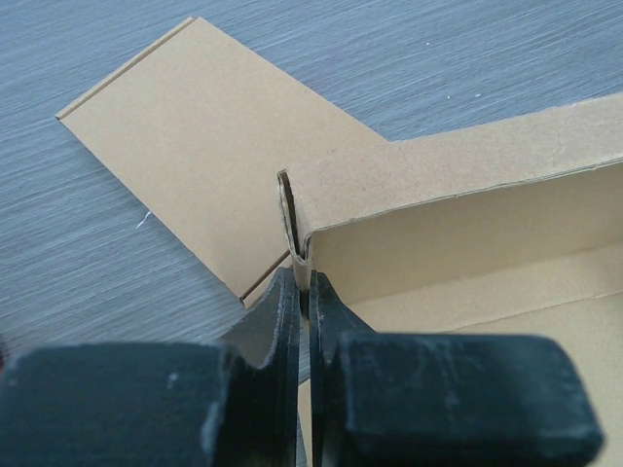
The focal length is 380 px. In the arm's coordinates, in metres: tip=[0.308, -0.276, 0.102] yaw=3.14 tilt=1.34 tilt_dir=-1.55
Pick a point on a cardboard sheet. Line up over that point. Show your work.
Cardboard sheet: pixel (196, 124)
Spot straight below the gripper: (303, 282)
Gap right in the picture ~ -0.077 m
Gap up in the picture ~ 0.130 m
Picture right, in the arm's axes = (cos(yaw), sin(yaw)) = (cos(3.14), sin(3.14)) = (-1.000, 0.002)
Picture up, in the arm's axes = (-sin(yaw), cos(yaw)) = (-0.002, -1.000)
Move = gap right * picture right + gap up * picture up = -0.077 * (-1.000, 0.002) + 0.130 * (-0.002, -1.000) = (0.077, -0.130) m
New position = tip + move = (0.308, -0.276) + (0.077, -0.130) = (0.385, -0.406) m
Length of the move = sqrt(0.077**2 + (-0.130)**2) = 0.151 m
Lined up already (within 0.02 m)? 0.151 >= 0.02, so no
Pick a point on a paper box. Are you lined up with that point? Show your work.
Paper box: pixel (529, 268)
Spot straight below the gripper: (303, 282)
Gap right in the picture ~ 0.127 m
Gap up in the picture ~ 0.032 m
Picture right, in the arm's axes = (cos(yaw), sin(yaw)) = (cos(3.14), sin(3.14)) = (-1.000, 0.002)
Picture up, in the arm's axes = (-sin(yaw), cos(yaw)) = (-0.002, -1.000)
Move = gap right * picture right + gap up * picture up = 0.127 * (-1.000, 0.002) + 0.032 * (-0.002, -1.000) = (-0.127, -0.032) m
New position = tip + move = (0.308, -0.276) + (-0.127, -0.032) = (0.181, -0.308) m
Length of the move = sqrt((-0.127)**2 + (-0.032)**2) = 0.131 m
Lined up (within 0.02 m)? 0.131 >= 0.02, so no
